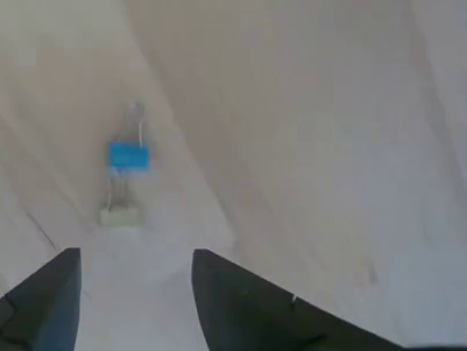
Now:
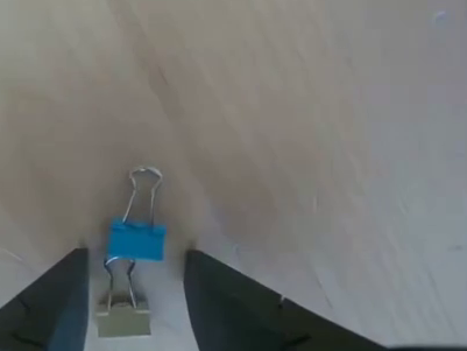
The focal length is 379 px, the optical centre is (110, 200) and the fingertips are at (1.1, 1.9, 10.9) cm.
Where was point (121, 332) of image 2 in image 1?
[117, 224]
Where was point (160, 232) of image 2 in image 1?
[146, 151]
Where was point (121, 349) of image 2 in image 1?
[119, 237]
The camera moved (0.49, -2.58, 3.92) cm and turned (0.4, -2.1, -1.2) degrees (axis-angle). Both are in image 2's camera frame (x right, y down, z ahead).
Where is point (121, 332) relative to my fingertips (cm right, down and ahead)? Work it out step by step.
Match in image 1: (117, 224)
Lens distortion: small
Corrected for the turn = (117, 224) rotated by (-0.4, 2.1, 1.2) degrees = (130, 227)
Disparity in y = 227 - 332 = -105 px
Pixels from centre = 227 - 200 = 27 px
Depth = (focal length × move down - pixels from centre × move ahead) / disparity = (379 × (-2.58) - 27 × 3.92) / (-105) = (-977.82 - 105.84) / (-105) = -1083.66 / (-105) = 10.3 cm
Right of the camera = (x - centre x) × depth / focal length = (121 - 110) × 10.3 / 379 = 0.3 cm
Down from the camera = (y - centre y) × depth / focal length = (332 - 200) × 10.3 / 379 = 3.6 cm
Offset = (right, down, depth) - fingertips = (0.3, 3.6, 10.3) - (1.1, 1.9, 10.9) = (-0.8, 1.7, -0.6) cm
Is that point where the fingertips would close? maybe
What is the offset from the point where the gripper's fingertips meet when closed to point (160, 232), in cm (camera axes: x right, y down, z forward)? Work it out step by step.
Match in image 1: (146, 151)
Lens distortion: small
Corrected for the turn = (146, 151) rotated by (-0.4, 2.1, 1.2) degrees = (161, 154)
Disparity in y = 154 - 232 = -78 px
Pixels from centre = 154 - 200 = -46 px
Depth = (focal length × move down - pixels from centre × move ahead) / disparity = (379 × (-2.58) - (-46) × 3.92) / (-78) = (-977.82 - (-180.32)) / (-78) = -797.5 / (-78) = 10.2 cm
Right of the camera = (x - centre x) × depth / focal length = (160 - 110) × 10.2 / 379 = 1.3 cm
Down from the camera = (y - centre y) × depth / focal length = (232 - 200) × 10.2 / 379 = 0.9 cm
Offset = (right, down, depth) - fingertips = (1.3, 0.9, 10.2) - (1.1, 1.9, 10.9) = (0.2, -1.0, -0.7) cm
Is that point where the fingertips would close? maybe
